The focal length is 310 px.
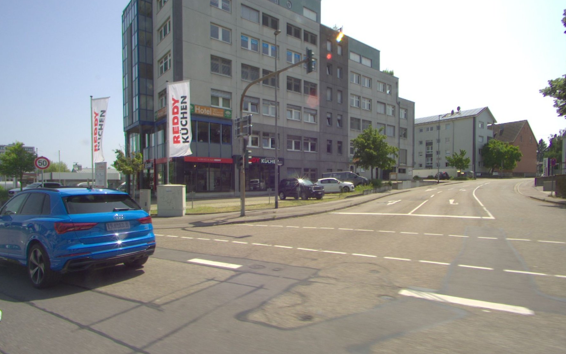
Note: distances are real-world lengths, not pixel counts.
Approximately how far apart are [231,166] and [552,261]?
88.6 feet

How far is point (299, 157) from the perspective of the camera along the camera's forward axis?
36944 millimetres

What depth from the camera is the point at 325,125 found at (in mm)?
39843

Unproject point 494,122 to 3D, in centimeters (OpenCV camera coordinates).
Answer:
(4894, -1206, 7361)

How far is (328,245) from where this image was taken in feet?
27.8

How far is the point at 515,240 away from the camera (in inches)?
349

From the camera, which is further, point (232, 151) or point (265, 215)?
point (232, 151)

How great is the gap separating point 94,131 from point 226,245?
658 inches

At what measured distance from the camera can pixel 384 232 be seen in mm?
10533

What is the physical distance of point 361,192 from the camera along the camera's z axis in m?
29.3

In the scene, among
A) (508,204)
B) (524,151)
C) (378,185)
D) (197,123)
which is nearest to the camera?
(508,204)

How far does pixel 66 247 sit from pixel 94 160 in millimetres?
18454

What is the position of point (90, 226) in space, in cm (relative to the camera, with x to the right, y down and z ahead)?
(-277, 69, 446)

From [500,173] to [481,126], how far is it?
18.3 meters

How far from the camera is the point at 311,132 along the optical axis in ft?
125

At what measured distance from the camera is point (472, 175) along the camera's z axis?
59519mm

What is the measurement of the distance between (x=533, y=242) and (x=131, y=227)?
997cm

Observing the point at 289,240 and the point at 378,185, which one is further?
the point at 378,185

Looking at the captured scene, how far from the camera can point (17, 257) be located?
17.5 feet

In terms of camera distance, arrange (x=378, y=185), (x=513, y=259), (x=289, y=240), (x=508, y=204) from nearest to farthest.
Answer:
(x=513, y=259)
(x=289, y=240)
(x=508, y=204)
(x=378, y=185)

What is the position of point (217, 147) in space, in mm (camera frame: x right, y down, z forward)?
(-6263, -2705, 30203)

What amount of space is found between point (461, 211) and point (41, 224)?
17.4 meters
